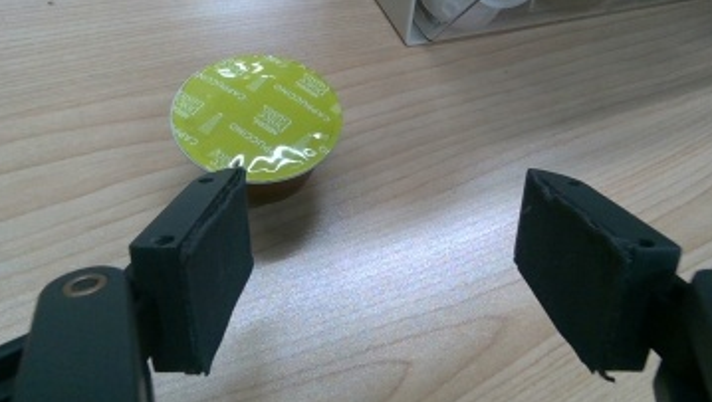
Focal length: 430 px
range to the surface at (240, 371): 5.1 inches
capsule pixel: (256, 121)
